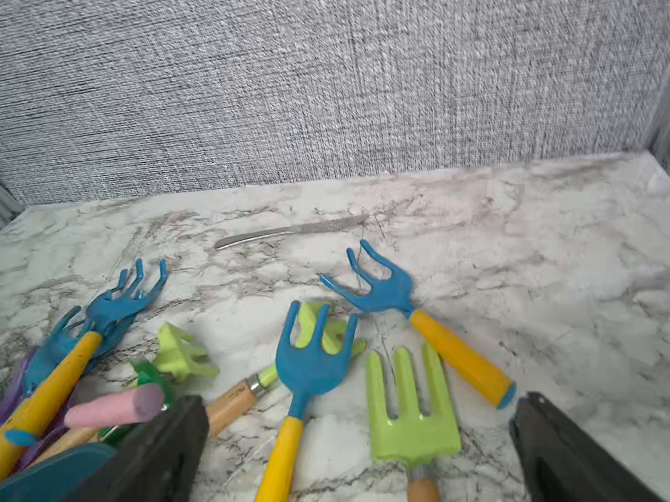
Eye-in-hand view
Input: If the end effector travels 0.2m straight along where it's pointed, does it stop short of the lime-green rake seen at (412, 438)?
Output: no
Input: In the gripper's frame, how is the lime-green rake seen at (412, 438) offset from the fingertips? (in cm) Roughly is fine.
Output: right by 4cm, then down by 17cm, then forward by 10cm
